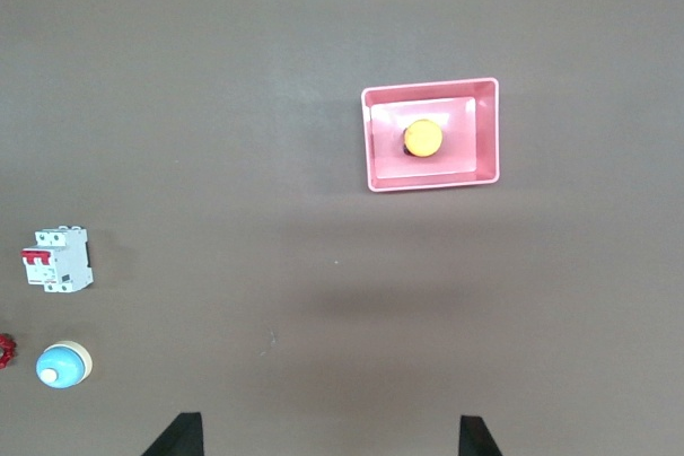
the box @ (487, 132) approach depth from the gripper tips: 351 millimetres
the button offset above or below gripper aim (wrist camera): up by 159 millimetres
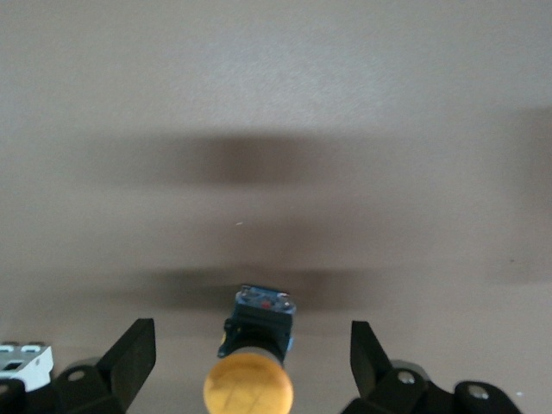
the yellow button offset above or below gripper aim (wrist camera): down by 13 millimetres
